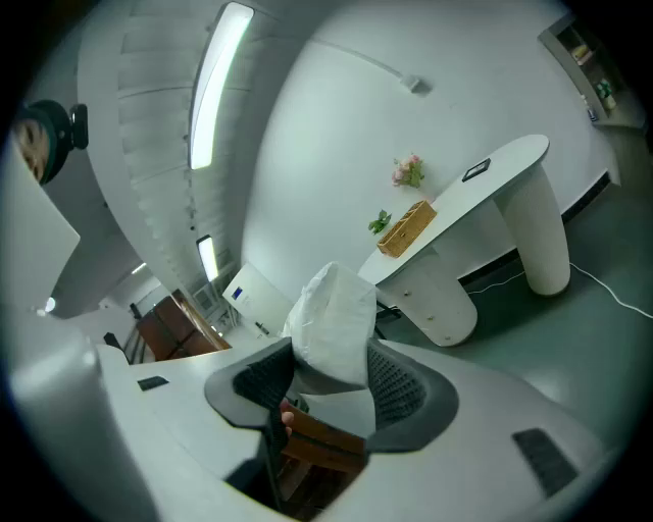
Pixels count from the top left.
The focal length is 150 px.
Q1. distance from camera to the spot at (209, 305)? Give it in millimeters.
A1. 3380 mm

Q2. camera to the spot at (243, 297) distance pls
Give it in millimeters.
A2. 2897 mm

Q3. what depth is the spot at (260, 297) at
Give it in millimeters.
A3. 2901 mm

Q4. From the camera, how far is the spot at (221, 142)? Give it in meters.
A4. 1.266 m

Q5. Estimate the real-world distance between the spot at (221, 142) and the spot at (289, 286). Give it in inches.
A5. 88.2 in

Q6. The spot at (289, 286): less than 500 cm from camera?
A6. yes

